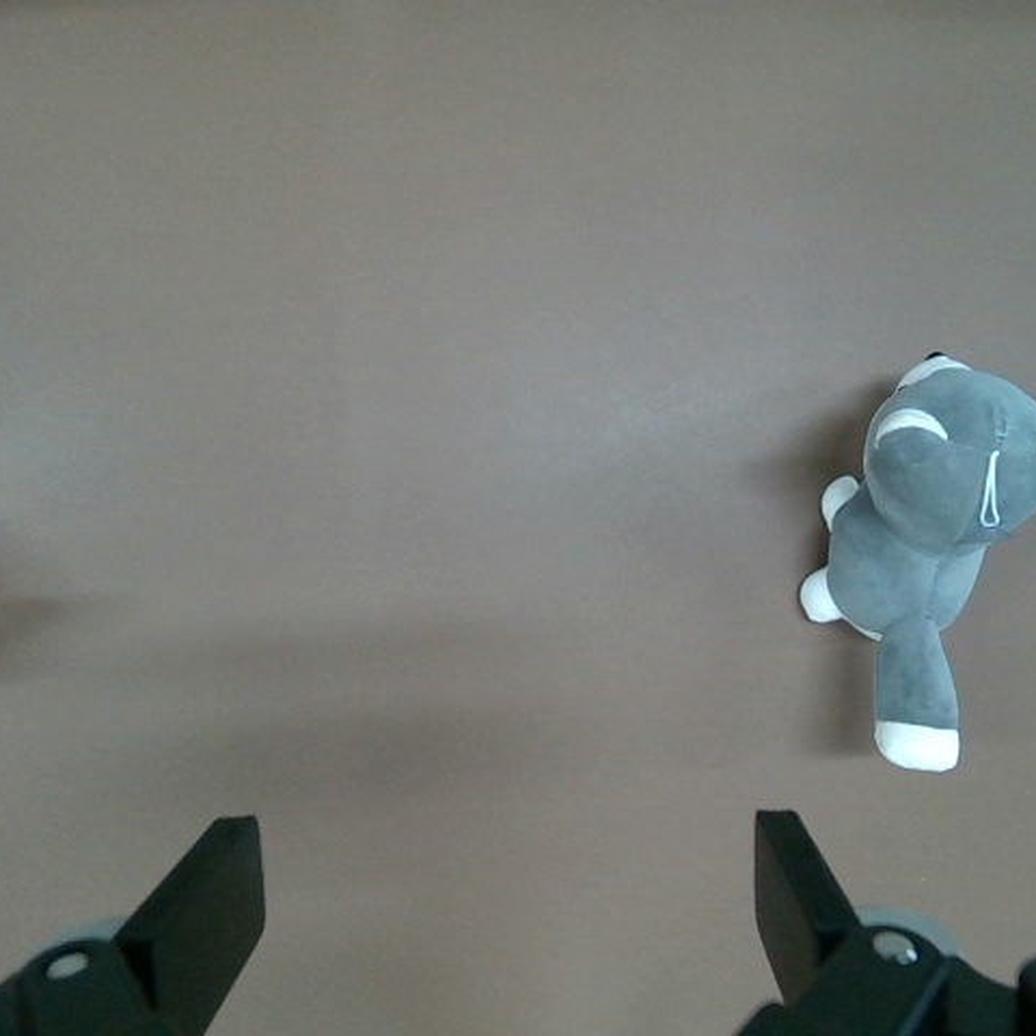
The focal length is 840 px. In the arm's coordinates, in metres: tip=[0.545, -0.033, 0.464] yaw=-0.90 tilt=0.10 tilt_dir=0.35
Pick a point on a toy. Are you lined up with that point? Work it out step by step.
Toy: at (970, 454)
Where the gripper would land: (524, 590)
Error right in the image ≈ 0.267 m
Error up in the image ≈ 0.090 m
Image right, in the arm's axes = (cos(yaw), sin(yaw)) = (cos(-0.90), sin(-0.90)) = (0.622, -0.783)
Image up, in the arm's axes = (-sin(yaw), cos(yaw)) = (0.783, 0.622)
Move = error right × image right + error up × image up = 0.267 × (0.622, -0.783) + 0.090 × (0.783, 0.622) = (0.237, -0.153) m
Goal = tip + move = (0.545, -0.033) + (0.237, -0.153) = (0.782, -0.186) m
Length of the move = √(0.237² + (-0.153)²) = 0.282 m
Lined up (within 0.02 m)? 0.282 ≥ 0.02, so no
